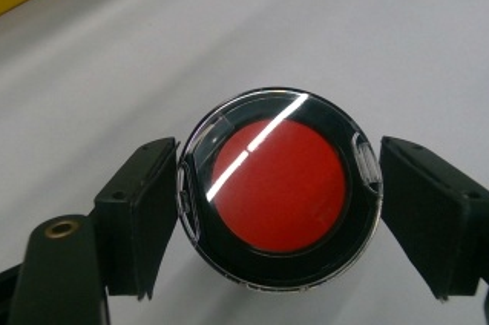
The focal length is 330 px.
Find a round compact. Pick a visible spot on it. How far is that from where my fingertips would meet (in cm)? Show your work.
Where the fingertips would meet: at (273, 160), depth ≈ 11.2 cm
Round compact: at (279, 198), depth ≈ 8.4 cm
Forward = object depth − fingertip depth = 8.4 − 11.2 = -2.8 cm
Right of the fingertips ≈ -0.1 cm
Down from the fingertips ≈ 0.8 cm
Distance = √(forward² + right² + down²) = √((-2.8)² + (-0.1)² + 0.8²) = 2.9 cm
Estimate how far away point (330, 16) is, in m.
0.22
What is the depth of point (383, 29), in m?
0.21
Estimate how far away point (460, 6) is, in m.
0.22
